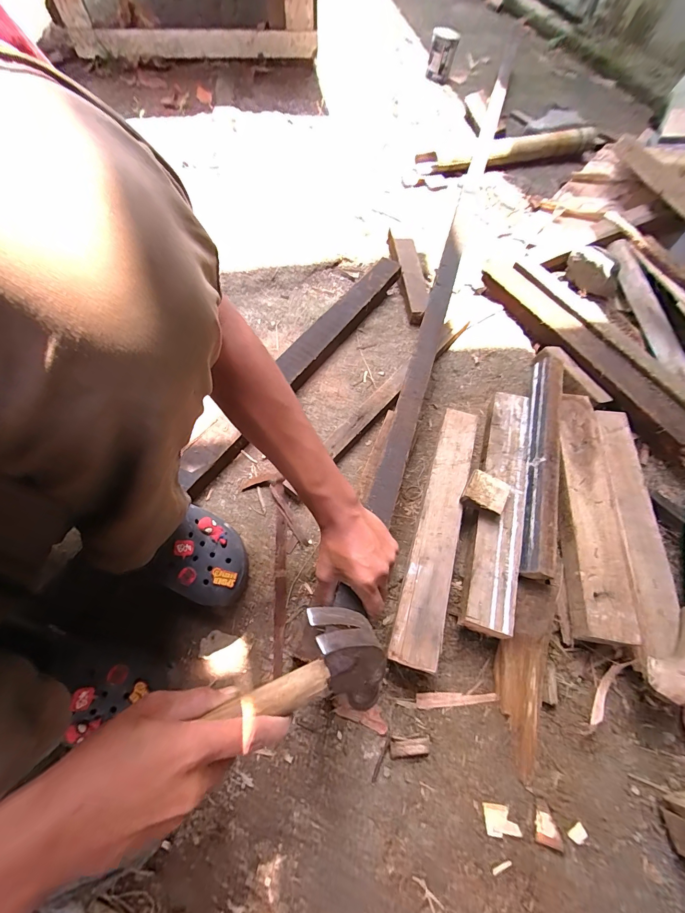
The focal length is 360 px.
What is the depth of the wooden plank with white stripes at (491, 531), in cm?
55.6
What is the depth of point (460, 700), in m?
0.463
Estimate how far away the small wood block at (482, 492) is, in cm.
52.4
